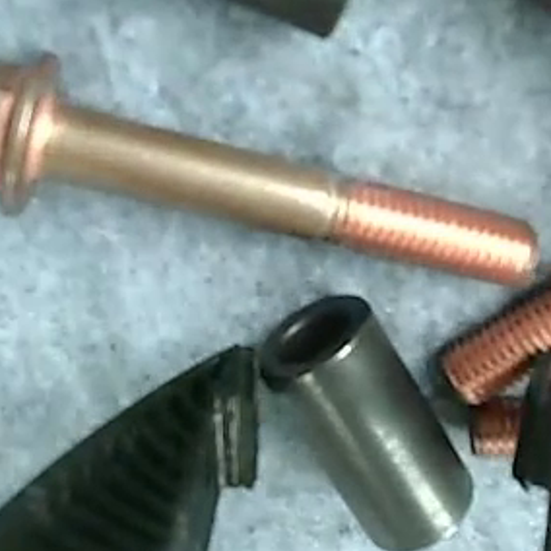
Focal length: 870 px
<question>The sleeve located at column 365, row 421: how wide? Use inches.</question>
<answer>About 0.6 inches across.</answer>
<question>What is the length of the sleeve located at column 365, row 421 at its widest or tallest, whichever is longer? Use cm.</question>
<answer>Maybe 3.6 centimeters.</answer>
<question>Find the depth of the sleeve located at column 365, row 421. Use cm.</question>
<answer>Depth: 11.3 centimeters.</answer>
